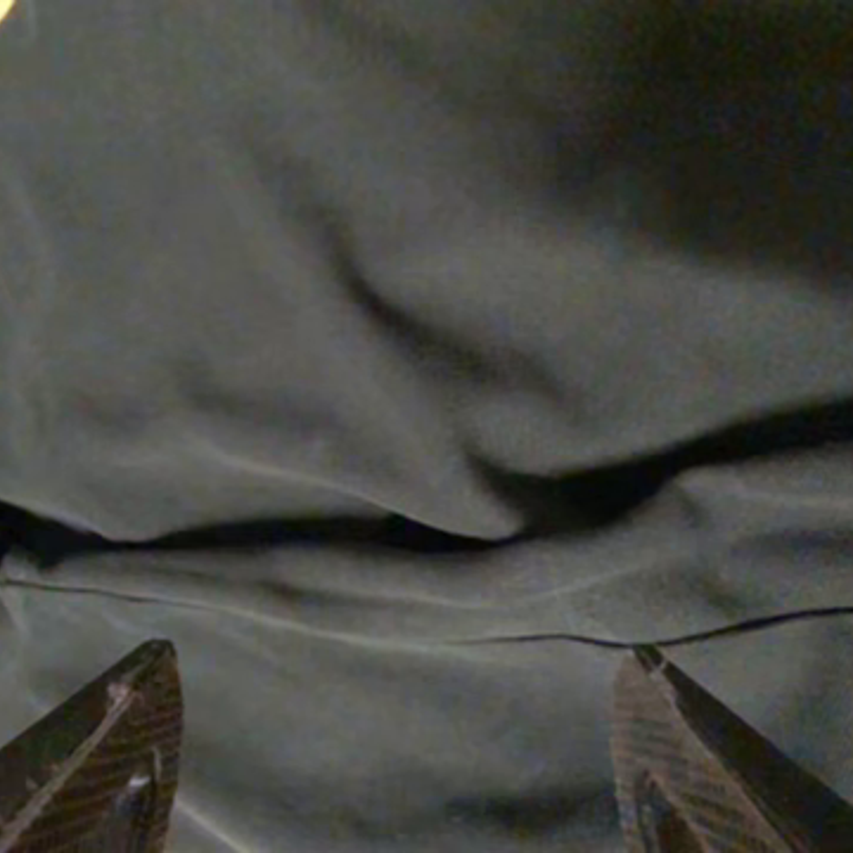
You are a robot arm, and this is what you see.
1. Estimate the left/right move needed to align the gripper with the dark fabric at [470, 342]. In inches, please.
0.7 in right.
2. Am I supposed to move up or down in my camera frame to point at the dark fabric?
Up.
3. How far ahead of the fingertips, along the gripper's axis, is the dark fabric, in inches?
4.1 in.
